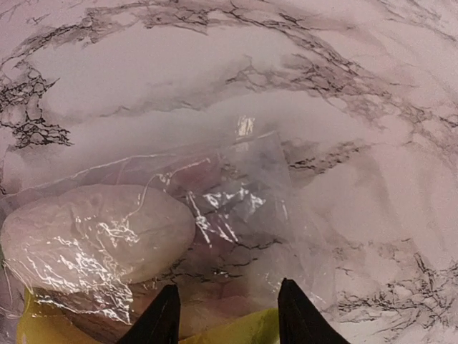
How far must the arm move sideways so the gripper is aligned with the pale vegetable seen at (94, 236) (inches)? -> Close to 2.6in to the left.
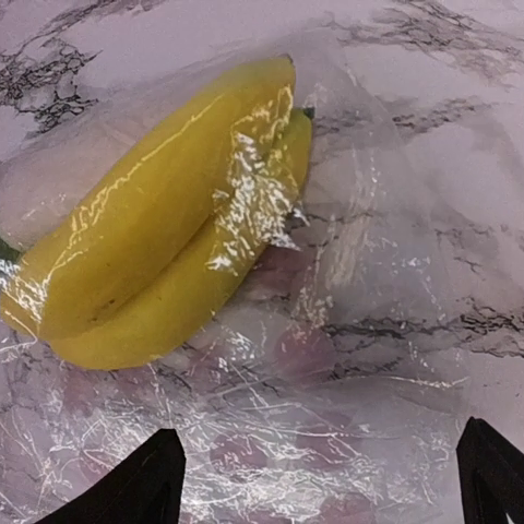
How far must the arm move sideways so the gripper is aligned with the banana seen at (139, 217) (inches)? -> Close to 2.1in to the left.
